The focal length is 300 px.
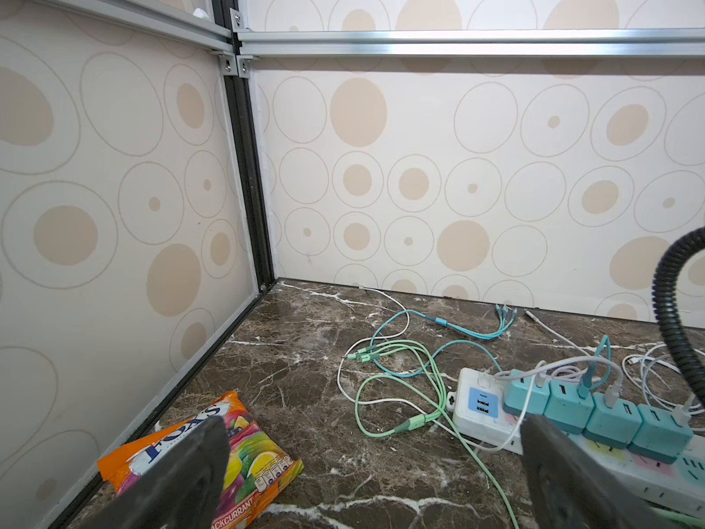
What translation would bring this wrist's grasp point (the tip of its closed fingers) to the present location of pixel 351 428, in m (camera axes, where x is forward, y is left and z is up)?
(0.269, 0.007, -0.137)

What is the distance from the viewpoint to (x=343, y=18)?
1.583 feet

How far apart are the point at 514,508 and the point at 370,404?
18.4 cm

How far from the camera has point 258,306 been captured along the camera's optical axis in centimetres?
58.4

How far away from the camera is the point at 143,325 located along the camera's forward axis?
0.433 meters

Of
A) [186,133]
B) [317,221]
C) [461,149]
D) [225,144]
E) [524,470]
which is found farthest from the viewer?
[317,221]

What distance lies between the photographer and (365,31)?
458 millimetres

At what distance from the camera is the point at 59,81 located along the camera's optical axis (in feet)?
1.022

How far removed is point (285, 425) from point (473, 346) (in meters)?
0.311

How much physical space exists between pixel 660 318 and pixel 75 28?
533mm

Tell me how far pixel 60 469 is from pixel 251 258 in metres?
0.412

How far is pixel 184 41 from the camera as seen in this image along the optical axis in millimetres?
427

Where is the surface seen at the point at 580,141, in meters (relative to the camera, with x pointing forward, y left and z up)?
(0.476, -0.388, 0.196)

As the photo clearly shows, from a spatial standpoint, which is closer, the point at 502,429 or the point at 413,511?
the point at 413,511

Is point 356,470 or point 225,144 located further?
point 225,144

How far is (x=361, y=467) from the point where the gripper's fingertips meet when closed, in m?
0.278

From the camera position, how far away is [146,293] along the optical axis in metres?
0.432

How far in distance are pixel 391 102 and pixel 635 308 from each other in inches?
24.42

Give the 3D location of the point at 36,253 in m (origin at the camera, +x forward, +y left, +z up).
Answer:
(0.309, 0.304, 0.010)

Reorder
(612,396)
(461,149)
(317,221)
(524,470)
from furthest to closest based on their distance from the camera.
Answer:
(317,221) > (461,149) > (524,470) > (612,396)

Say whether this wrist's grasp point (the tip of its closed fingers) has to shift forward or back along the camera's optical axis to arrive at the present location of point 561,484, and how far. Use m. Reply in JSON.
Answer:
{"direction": "back", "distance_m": 0.022}

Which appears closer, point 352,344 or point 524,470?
point 524,470

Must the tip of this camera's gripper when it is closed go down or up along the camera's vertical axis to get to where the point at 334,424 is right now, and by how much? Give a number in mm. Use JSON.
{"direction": "down", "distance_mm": 134}

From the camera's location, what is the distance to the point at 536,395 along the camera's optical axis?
0.312m

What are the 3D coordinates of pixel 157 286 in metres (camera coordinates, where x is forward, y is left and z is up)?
(0.447, 0.279, -0.029)

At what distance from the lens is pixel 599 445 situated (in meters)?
0.301
